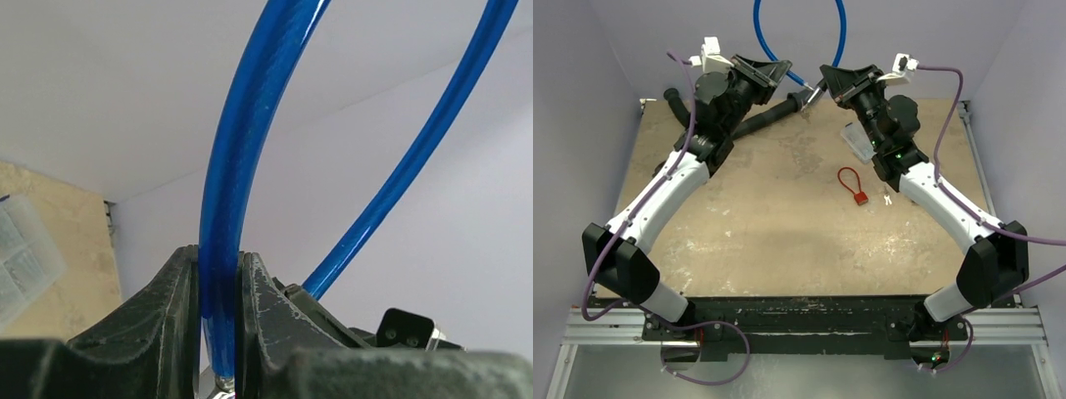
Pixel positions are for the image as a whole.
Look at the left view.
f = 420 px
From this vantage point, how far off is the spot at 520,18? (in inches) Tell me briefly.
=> I'd estimate 27.2 inches.
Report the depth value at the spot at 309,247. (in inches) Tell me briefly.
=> I'd estimate 30.9 inches.
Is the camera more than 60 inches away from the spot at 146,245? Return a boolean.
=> False
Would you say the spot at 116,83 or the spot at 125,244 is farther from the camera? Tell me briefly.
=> I think the spot at 125,244.
